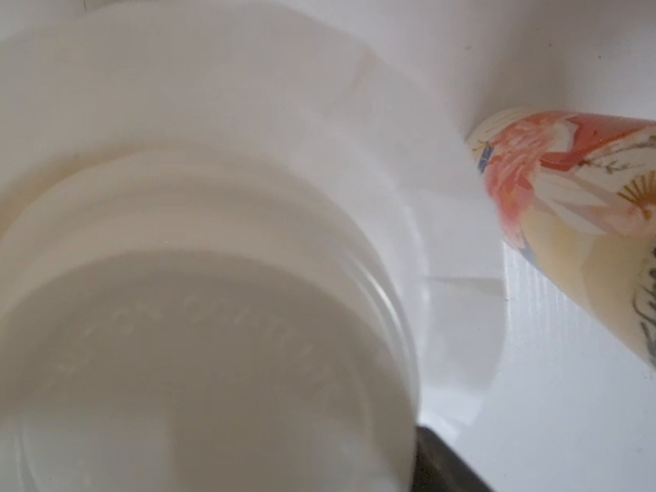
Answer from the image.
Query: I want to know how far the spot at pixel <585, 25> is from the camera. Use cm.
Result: Depth: 28.0 cm.
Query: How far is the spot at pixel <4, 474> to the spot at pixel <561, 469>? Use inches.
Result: Around 13.9 in.
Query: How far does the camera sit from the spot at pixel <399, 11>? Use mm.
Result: Somewhere near 255 mm.
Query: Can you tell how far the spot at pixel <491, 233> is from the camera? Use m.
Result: Looks like 0.126 m.
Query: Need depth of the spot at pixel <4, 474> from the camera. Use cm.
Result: Around 7.7 cm.
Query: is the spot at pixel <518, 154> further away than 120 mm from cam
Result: yes
